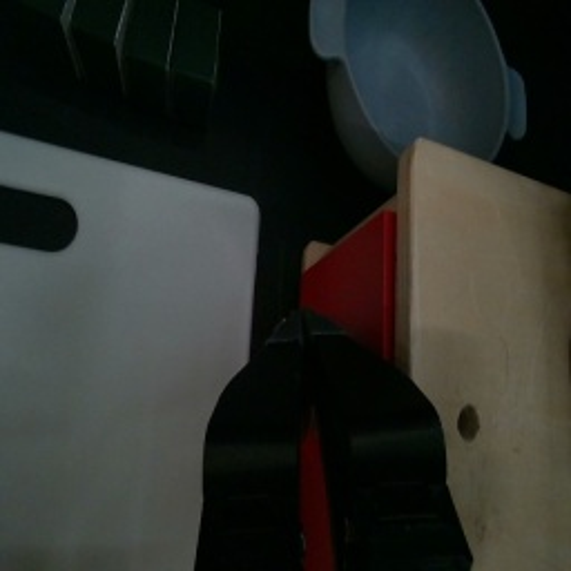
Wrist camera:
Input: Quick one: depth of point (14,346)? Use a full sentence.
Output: Measured from the camera, point (14,346) is 18.0 cm away.
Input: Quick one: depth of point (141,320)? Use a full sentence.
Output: Measured from the camera, point (141,320) is 20.2 cm away.
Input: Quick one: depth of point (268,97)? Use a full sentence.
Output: Measured from the camera, point (268,97) is 24.6 cm away.
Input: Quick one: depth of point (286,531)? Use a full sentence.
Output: Measured from the camera, point (286,531) is 6.6 cm away.
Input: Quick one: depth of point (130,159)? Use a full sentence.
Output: Measured from the camera, point (130,159) is 21.1 cm away.
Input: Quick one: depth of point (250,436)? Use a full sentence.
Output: Measured from the camera, point (250,436) is 7.2 cm away.
